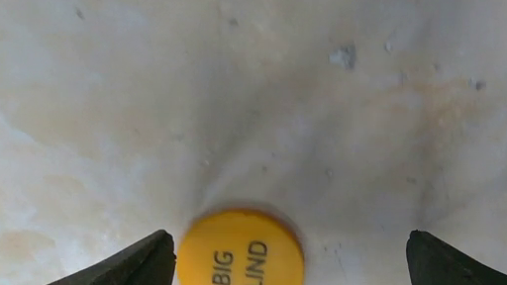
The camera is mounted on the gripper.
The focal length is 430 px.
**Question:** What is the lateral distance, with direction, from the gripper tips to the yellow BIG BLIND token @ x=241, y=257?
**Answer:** 1.9 cm to the left

